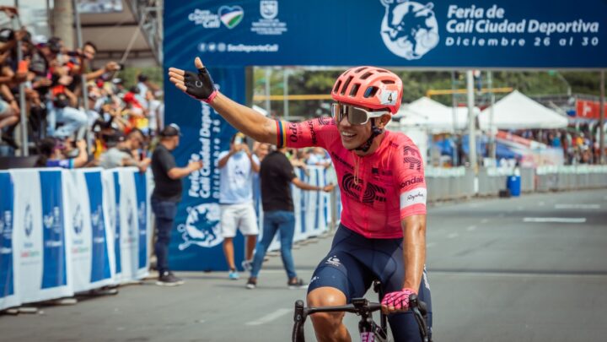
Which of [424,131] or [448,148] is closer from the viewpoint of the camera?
[424,131]

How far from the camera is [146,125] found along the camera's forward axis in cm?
2411

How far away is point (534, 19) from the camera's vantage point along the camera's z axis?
648 inches

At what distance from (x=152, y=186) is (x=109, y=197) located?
2.53m

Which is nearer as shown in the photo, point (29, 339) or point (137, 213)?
point (29, 339)

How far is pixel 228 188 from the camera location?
16.2 metres

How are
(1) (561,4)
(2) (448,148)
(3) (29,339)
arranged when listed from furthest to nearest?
(2) (448,148)
(1) (561,4)
(3) (29,339)

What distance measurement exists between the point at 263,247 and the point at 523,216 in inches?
713

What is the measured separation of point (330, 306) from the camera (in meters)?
5.10

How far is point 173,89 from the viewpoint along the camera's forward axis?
16.9m

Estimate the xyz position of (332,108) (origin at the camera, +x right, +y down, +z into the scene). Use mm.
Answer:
(154, -331, 5953)

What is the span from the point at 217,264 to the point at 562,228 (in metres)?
12.0

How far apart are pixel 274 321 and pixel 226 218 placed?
5.07 meters

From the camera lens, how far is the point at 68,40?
20891mm

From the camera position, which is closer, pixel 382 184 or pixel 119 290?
pixel 382 184

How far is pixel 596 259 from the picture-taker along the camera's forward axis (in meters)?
18.3

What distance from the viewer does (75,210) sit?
13.3m

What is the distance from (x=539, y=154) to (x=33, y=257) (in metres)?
48.0

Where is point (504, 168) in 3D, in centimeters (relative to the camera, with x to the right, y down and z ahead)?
(875, -11, 4878)

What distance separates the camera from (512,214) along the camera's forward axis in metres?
33.1

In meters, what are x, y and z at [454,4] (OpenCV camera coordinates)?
(2.22, -2.43, 16.42)

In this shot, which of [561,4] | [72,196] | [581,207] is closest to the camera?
[72,196]

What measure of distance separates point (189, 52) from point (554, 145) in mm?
51714
